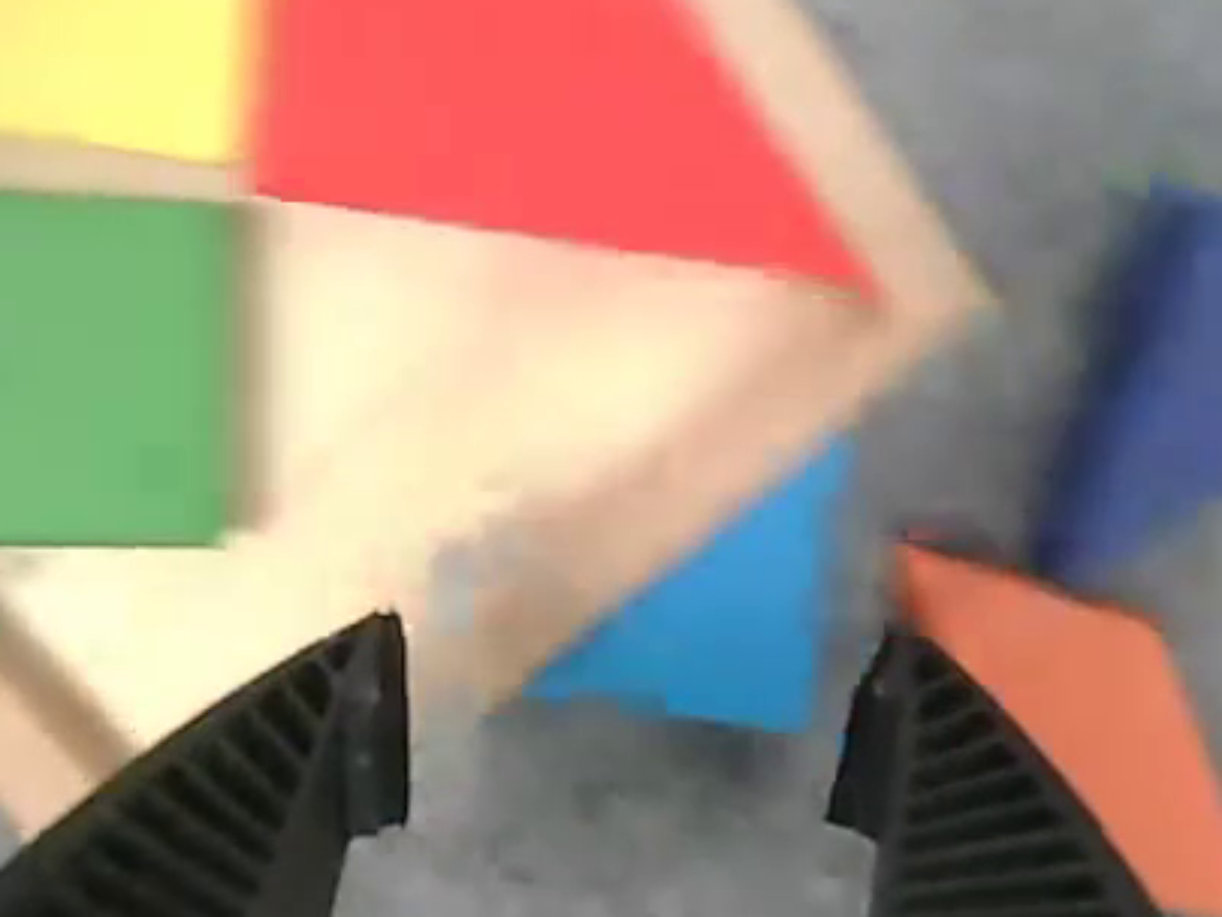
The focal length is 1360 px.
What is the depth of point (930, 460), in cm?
16.7
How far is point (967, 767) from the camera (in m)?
0.109
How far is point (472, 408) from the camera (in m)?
0.155
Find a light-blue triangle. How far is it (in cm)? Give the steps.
Location: (713, 610)
Edges: (682, 558), (807, 716)
Apparent size = sqrt((807 - 682)**2 + (716 - 558)**2) = 201 px
Actual size ~ 2.4 cm
Distance from the camera = focal length * actual size / apparent size = 1360 * 2.4 / 201 = 16.2 cm
